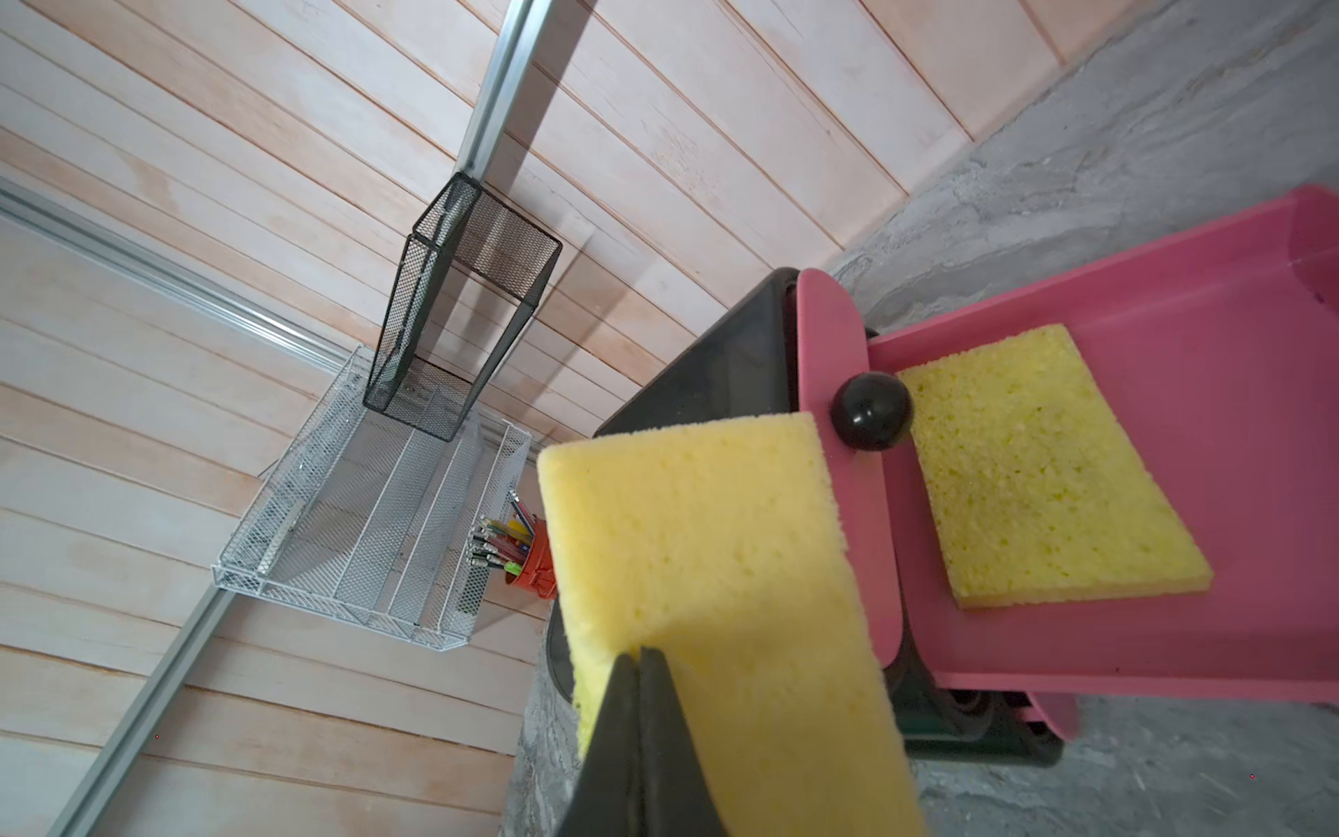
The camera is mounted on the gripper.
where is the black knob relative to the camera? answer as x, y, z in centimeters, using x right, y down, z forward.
(9.1, -0.3, 18.5)
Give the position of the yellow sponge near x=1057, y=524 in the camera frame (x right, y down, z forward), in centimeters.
(17.2, 4.3, 19.3)
